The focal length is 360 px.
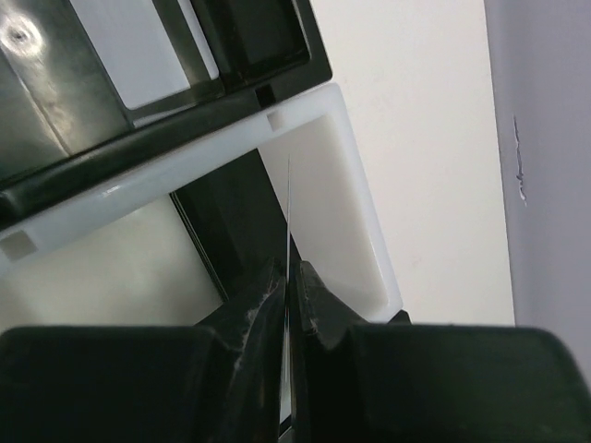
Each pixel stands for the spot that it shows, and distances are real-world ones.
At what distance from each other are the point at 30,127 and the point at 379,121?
0.22 metres

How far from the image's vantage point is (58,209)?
0.10m

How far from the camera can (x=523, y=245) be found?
43.8cm

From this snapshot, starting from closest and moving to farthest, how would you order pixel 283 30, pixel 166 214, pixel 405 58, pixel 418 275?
pixel 283 30 < pixel 166 214 < pixel 405 58 < pixel 418 275

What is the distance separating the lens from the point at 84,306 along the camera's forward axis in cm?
17.3

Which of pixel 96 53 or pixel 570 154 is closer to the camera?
pixel 96 53

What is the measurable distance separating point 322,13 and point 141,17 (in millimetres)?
115

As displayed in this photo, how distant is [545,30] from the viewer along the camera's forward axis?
0.34 metres

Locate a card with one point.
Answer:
(288, 242)

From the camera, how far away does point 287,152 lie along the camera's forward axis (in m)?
0.18

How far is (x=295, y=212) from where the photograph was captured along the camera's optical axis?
20.3 cm

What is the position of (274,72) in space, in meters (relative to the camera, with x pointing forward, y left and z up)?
(0.139, 0.007, 0.056)

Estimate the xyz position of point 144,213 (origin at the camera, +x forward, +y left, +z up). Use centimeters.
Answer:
(18.3, 7.5, 0.3)

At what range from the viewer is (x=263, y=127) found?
0.13 m

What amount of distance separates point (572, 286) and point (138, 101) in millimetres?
488

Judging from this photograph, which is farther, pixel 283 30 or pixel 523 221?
pixel 523 221

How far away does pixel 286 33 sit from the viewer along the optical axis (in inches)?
5.49

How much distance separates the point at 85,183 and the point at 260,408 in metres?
0.08
